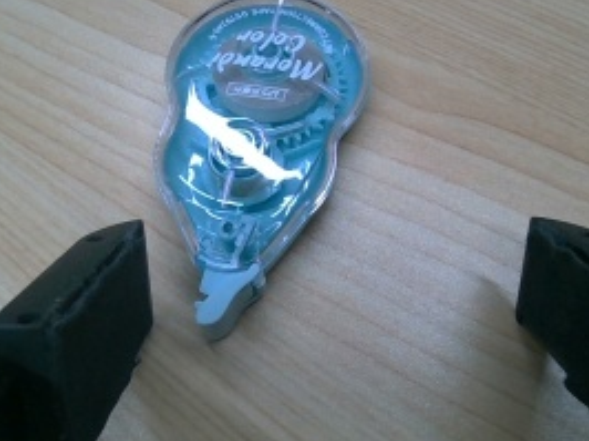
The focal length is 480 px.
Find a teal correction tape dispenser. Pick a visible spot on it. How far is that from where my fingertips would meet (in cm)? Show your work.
Where the fingertips would meet: at (329, 238), depth ≈ 11.2 cm
Teal correction tape dispenser: at (266, 58), depth ≈ 11.8 cm
Ahead = object depth - fingertip depth = 11.8 - 11.2 = 0.6 cm
Right of the fingertips ≈ -1.5 cm
Down from the fingertips ≈ -4.4 cm
Distance = √(ahead² + right² + down²) = √(0.6² + (-1.5)² + (-4.4)²) = 4.7 cm
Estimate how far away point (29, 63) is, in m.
0.140
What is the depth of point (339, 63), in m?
0.122
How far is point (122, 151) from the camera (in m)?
0.125
